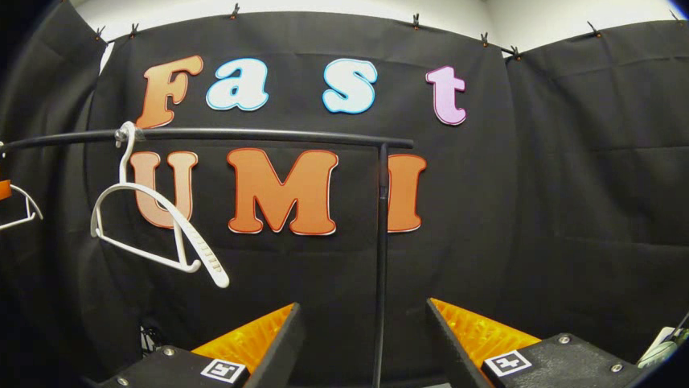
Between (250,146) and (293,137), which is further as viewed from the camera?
(250,146)

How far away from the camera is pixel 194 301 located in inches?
32.57

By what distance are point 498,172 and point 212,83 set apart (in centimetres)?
130.8

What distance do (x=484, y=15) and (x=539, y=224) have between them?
5.241ft

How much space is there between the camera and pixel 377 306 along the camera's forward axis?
466 millimetres

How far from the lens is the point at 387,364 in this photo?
3.016ft

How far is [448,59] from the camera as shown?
999 millimetres

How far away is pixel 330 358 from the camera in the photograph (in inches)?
35.03

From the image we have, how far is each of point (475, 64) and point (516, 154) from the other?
56.2cm

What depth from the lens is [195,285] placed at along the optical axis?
829 mm

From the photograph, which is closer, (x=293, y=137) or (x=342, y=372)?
(x=293, y=137)

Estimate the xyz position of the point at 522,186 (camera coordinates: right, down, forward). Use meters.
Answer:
(0.860, -0.034, 1.025)

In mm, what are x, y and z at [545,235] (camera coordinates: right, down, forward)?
(892, 222, 876)

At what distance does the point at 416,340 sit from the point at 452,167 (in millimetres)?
872

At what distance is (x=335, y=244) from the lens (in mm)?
896

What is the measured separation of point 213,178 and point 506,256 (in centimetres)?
129.7

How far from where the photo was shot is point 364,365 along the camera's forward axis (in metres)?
0.912

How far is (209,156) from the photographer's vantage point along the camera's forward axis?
0.832 m

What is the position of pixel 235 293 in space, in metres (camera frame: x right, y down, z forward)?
(-0.411, 0.425, 0.841)

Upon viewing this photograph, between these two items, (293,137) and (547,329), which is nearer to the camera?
(293,137)

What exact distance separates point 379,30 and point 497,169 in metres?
0.915
